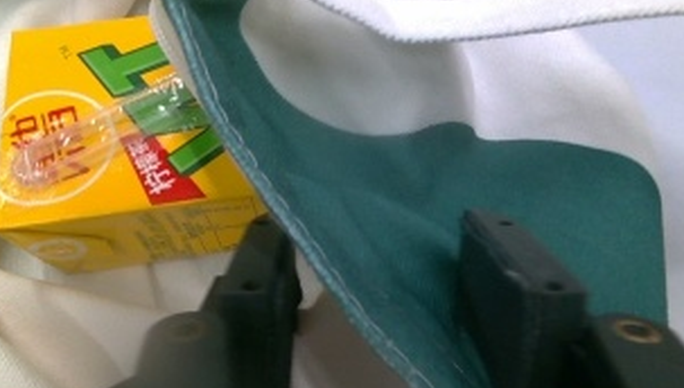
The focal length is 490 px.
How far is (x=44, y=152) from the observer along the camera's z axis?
0.414 ft

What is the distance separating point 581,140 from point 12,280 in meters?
0.188

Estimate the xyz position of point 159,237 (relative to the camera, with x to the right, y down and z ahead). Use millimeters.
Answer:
(-51, 12, 137)

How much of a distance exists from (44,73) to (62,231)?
0.152 feet

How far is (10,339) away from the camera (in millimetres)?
125

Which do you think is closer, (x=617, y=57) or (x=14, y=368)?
(x=14, y=368)

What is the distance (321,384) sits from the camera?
0.118 metres

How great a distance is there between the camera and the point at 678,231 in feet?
0.541

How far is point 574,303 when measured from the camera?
6.8 cm

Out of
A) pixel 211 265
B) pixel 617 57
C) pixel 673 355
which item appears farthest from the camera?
pixel 617 57

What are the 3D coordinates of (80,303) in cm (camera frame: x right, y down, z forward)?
(-7.6, 3.2, 14.0)

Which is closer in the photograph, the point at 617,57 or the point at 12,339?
the point at 12,339

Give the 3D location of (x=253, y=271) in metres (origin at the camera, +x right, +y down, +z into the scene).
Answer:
(-0.014, 0.012, 0.078)

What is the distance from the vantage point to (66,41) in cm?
14.2

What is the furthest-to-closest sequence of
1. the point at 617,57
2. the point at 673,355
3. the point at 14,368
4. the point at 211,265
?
the point at 617,57
the point at 211,265
the point at 14,368
the point at 673,355

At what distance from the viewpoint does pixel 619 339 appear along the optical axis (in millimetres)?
64

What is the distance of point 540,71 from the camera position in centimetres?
18.1

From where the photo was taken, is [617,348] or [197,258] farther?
[197,258]

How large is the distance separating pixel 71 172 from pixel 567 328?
118 millimetres

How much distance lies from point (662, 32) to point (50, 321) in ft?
0.793

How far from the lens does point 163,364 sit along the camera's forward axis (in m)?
0.059

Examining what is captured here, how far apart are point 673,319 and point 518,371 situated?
0.369 ft
